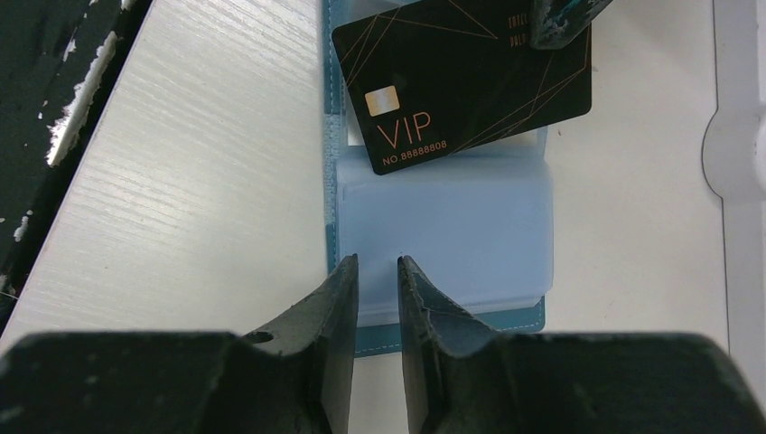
Which vertical direction in the frame gets the black credit card over to the card holder @ (455, 212)?
down
Along the horizontal axis, is the card holder @ (455, 212) left of the end effector?
no
which way from the jaws is the black credit card in the image, right or left?
right
